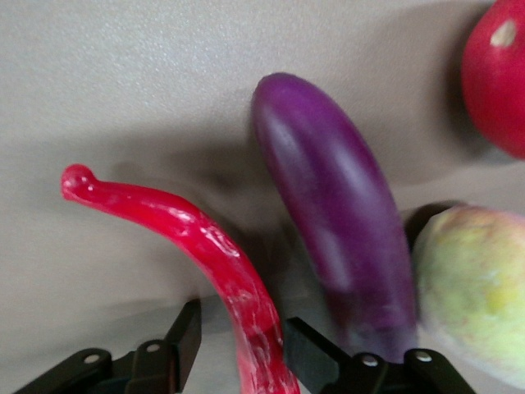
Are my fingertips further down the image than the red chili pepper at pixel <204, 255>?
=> yes
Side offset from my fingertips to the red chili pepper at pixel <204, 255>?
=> 1.3cm left
